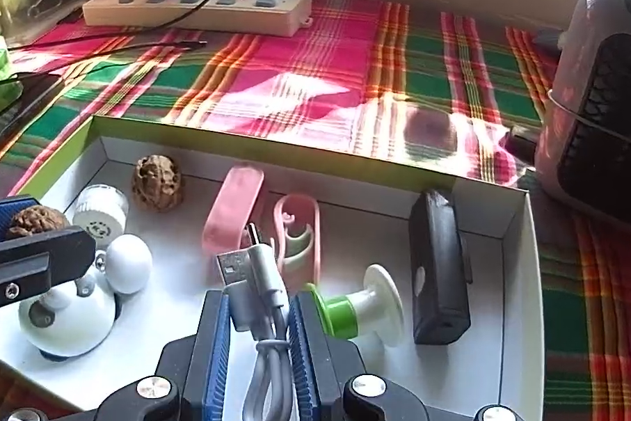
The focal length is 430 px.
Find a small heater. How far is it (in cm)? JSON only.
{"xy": [622, 161], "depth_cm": 15.9}
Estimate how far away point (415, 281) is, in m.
0.171
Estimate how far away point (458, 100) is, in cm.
28.9
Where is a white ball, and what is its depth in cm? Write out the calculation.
Position in the image: (127, 256)
Opposite edges: (105, 264), (152, 264)
Apparent span = 152 − 105 = 47 px
Actual span ≈ 2.1 cm
Depth = focal length × actual span ÷ apparent span = 430 × 2.1 ÷ 47 = 19.2 cm
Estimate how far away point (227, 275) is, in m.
0.128
